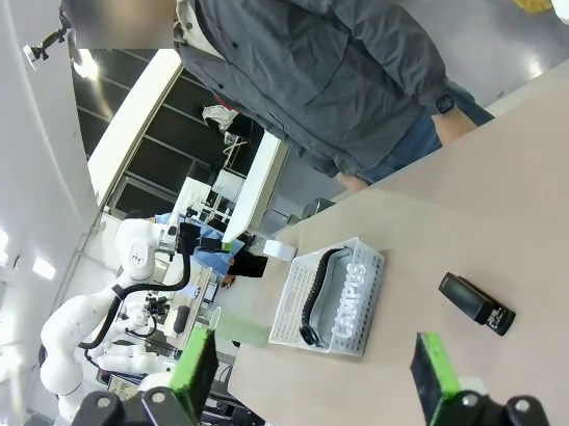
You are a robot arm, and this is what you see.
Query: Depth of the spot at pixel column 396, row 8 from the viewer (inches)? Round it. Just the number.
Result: 21
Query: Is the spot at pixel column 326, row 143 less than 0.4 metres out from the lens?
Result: nope
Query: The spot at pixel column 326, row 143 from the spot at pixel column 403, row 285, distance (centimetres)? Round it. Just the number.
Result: 39
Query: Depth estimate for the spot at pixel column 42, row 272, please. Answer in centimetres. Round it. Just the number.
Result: 350
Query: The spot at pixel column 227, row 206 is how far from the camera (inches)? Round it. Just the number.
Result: 171
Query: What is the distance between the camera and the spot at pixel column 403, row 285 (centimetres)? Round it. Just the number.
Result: 60
